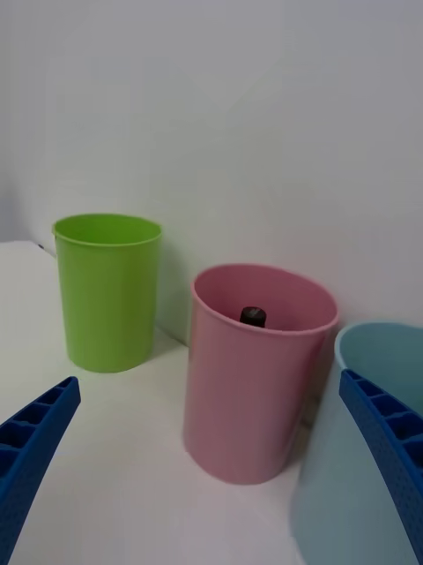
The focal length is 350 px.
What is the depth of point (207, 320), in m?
0.344
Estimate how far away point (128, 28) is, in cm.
53.9
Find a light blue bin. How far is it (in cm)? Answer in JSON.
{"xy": [353, 495], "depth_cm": 27.6}
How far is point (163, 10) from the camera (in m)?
0.486
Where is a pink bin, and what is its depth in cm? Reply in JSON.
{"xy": [250, 388], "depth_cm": 34.6}
